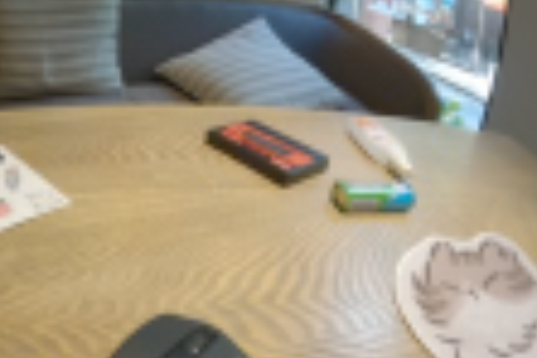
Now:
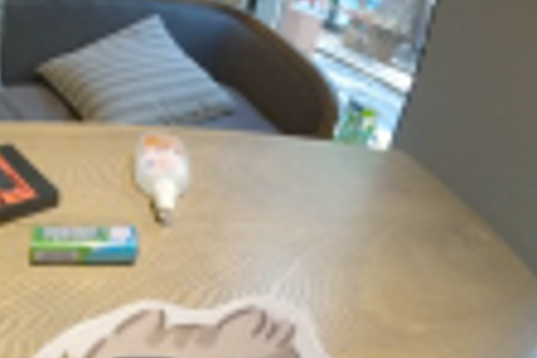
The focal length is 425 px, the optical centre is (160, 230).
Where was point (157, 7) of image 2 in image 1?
[260, 9]
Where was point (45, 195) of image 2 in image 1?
[319, 160]
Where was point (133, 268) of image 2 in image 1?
[409, 215]
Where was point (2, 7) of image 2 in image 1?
[118, 8]
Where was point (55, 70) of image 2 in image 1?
[178, 69]
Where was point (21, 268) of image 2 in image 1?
[336, 216]
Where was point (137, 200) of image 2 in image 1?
[376, 168]
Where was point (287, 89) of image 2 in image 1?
[389, 84]
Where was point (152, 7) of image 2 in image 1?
[256, 9]
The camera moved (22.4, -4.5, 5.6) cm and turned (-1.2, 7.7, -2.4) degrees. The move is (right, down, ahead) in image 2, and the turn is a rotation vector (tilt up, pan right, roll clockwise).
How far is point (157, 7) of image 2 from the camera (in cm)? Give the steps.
Same point in image 1: (260, 9)
Lens distortion: too large to triangulate
Depth by eye ~ 130.6 cm
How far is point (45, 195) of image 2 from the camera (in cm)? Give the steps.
Same point in image 1: (319, 160)
Lens distortion: too large to triangulate
Depth by eye ~ 38.7 cm
